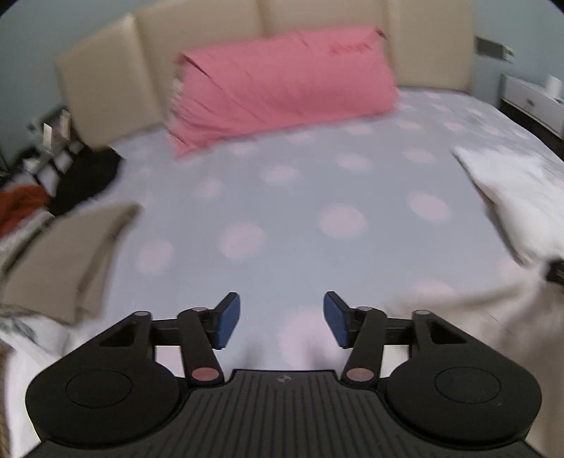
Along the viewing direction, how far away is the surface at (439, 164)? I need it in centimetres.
45.2 centimetres
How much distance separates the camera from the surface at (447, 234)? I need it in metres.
0.326 metres
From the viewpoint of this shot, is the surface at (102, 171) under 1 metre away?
yes
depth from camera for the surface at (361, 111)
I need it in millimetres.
656 millimetres
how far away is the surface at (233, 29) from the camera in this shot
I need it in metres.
0.678 metres
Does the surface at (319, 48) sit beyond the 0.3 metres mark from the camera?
yes
